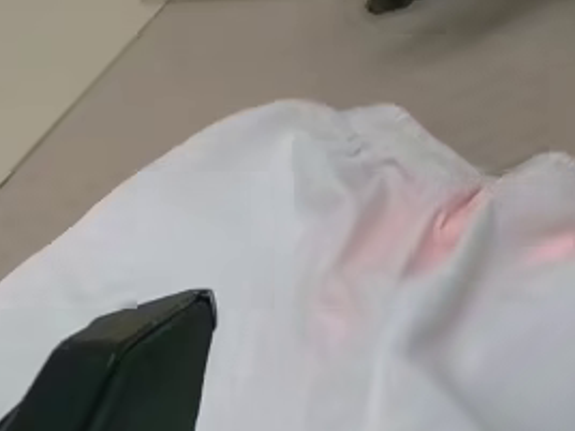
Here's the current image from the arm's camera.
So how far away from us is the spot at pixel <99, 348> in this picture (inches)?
3.2
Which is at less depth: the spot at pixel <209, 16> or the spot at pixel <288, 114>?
spot at pixel <288, 114>
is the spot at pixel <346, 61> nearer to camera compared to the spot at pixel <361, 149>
No.
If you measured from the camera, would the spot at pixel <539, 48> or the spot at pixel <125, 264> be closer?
spot at pixel <125, 264>
